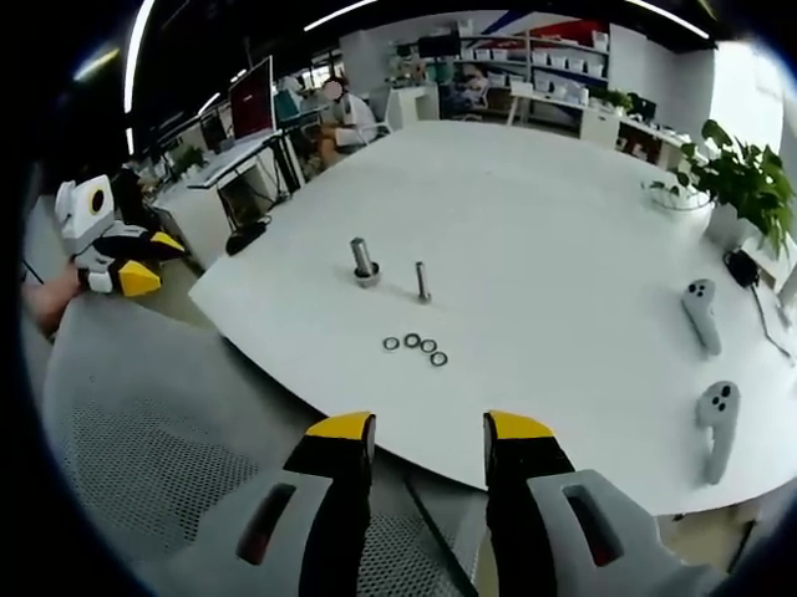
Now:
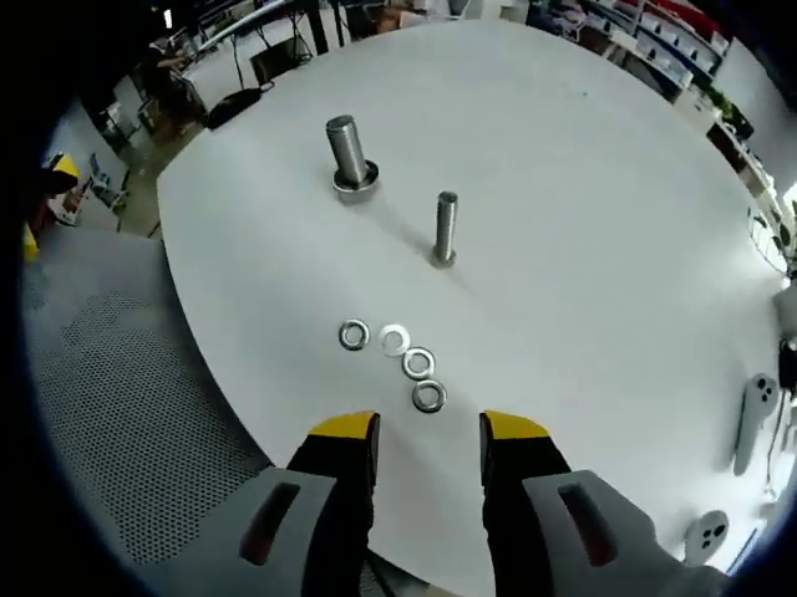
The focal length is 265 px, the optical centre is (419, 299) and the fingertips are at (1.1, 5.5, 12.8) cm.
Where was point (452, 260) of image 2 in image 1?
[430, 298]
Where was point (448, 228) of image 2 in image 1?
[423, 280]
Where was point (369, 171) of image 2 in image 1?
[373, 267]
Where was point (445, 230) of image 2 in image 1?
[422, 283]
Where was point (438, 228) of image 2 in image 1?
[420, 282]
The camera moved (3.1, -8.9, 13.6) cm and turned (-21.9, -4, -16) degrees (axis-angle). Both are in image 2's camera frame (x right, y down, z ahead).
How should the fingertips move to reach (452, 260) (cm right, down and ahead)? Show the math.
Same point in image 1: (430, 298)
Lens distortion: small
Without the rotation = (430, 298) rotated by (21.9, 4, 16) degrees = (465, 199)
Disparity in y = 199 - 260 = -61 px
Pixels from centre = 199 - 299 = -100 px
Depth = (focal length * move down - pixels from centre * move ahead) / disparity = (265 * (-8.9) - (-100) * 13.6) / (-61) = (-2358.5 - (-1360)) / (-61) = -998.5 / (-61) = 16.4 cm
Right of the camera = (x - centre x) * depth / focal length = (452 - 419) * 16.4 / 265 = 2.0 cm
Down from the camera = (y - centre y) * depth / focal length = (260 - 299) * 16.4 / 265 = -2.4 cm
Offset = (right, down, depth) - fingertips = (2.0, -2.4, 16.4) - (1.1, 5.5, 12.8) = (0.9, -7.9, 3.6) cm
Between the fingers? no
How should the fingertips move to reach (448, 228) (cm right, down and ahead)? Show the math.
Same point in image 1: (423, 280)
Lens distortion: small
Without the rotation = (423, 280) rotated by (21.9, 4, 16) degrees = (464, 176)
Disparity in y = 176 - 228 = -52 px
Pixels from centre = 176 - 299 = -123 px
Depth = (focal length * move down - pixels from centre * move ahead) / disparity = (265 * (-8.9) - (-123) * 13.6) / (-52) = (-2358.5 - (-1672.8)) / (-52) = -685.7 / (-52) = 13.2 cm
Right of the camera = (x - centre x) * depth / focal length = (448 - 419) * 13.2 / 265 = 1.4 cm
Down from the camera = (y - centre y) * depth / focal length = (228 - 299) * 13.2 / 265 = -3.5 cm
Offset = (right, down, depth) - fingertips = (1.4, -3.5, 13.2) - (1.1, 5.5, 12.8) = (0.3, -9.0, 0.4) cm
Between the fingers? no
